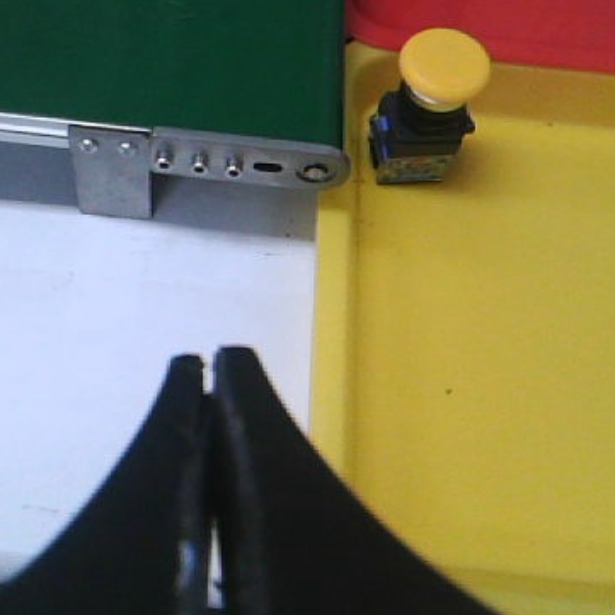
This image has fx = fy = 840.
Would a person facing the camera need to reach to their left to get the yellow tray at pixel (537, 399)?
Yes
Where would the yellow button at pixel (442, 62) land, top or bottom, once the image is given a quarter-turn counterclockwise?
Top
